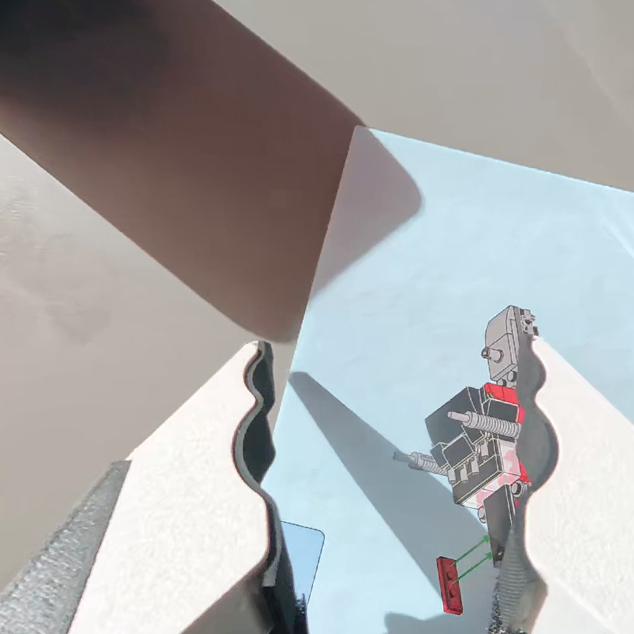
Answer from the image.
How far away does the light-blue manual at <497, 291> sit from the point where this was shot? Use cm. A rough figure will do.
about 16 centimeters
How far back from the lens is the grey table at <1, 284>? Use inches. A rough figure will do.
about 7 inches
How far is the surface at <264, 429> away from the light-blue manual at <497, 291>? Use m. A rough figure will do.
about 0.09 meters
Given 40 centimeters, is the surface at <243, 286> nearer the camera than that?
yep
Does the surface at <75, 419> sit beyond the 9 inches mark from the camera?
nope
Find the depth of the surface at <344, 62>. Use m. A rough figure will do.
about 0.18 meters
